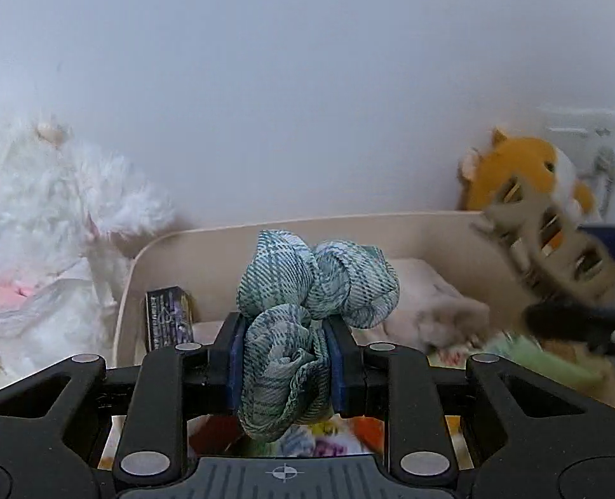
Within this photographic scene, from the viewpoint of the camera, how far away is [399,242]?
36.9 centimetres

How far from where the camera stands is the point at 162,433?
71 millimetres

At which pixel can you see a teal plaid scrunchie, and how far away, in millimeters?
(319,289), 145 millimeters

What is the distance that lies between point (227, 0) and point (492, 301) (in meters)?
0.32

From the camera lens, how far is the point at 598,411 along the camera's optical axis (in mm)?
70

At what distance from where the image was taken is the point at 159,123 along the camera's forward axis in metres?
0.31

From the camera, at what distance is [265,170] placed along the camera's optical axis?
36.8cm

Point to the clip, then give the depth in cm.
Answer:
(548, 248), 18.7 cm

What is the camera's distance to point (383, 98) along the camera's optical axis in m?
0.36

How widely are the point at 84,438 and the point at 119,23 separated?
0.27 m

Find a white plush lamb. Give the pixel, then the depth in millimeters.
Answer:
(27, 242), 224 millimeters

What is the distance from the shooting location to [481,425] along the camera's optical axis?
0.08 metres

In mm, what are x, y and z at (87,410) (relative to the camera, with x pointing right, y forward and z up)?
(-41, 81, -31)

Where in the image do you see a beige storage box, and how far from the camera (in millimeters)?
(224, 242), 329 millimeters

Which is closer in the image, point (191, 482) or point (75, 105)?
point (191, 482)

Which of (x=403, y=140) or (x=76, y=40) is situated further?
(x=403, y=140)

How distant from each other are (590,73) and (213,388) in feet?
1.61

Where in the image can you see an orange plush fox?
(529, 172)

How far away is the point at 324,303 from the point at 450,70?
0.29 meters

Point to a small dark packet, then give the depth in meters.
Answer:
[168,318], 0.300 meters

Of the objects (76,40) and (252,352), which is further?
(76,40)

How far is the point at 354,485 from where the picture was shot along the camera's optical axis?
61 millimetres

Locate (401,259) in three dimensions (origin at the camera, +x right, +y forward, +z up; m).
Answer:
(0.075, 0.374, -0.009)
